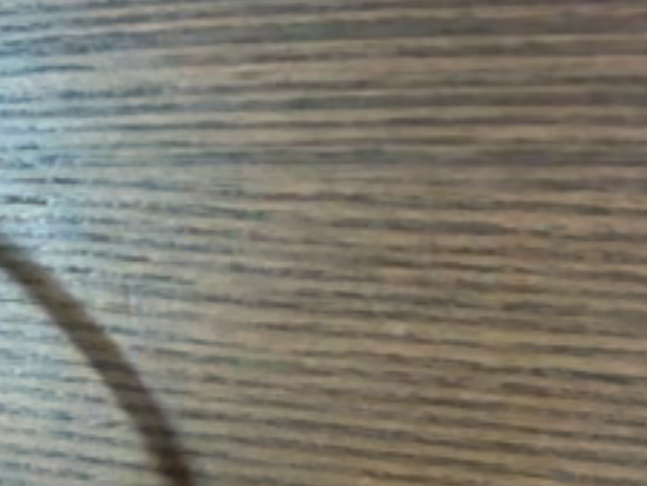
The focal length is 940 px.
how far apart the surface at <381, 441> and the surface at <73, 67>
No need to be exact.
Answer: around 2 inches
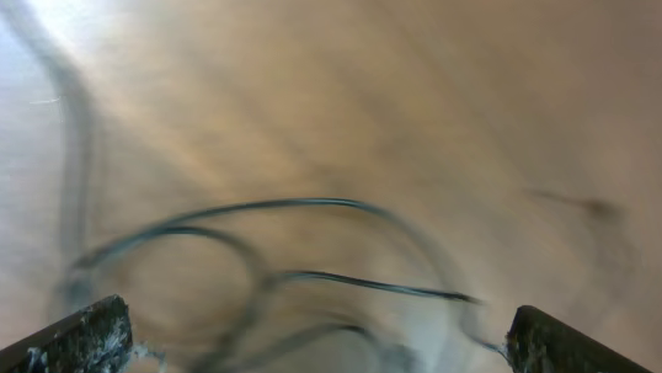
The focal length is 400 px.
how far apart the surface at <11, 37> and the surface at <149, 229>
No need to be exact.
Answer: around 4 inches
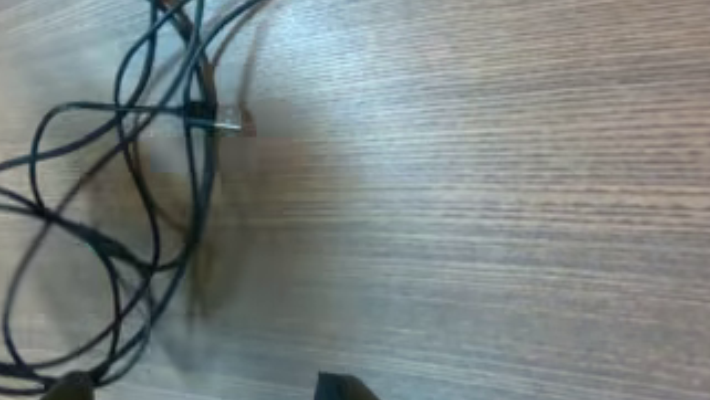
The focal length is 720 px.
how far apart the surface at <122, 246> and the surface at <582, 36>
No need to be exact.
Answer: around 10 inches
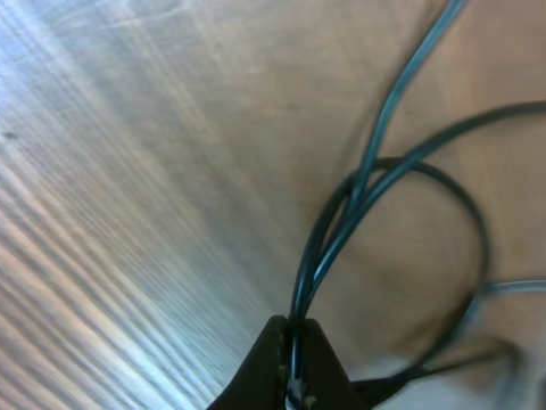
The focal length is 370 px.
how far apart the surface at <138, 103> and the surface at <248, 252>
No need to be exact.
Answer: around 2 inches
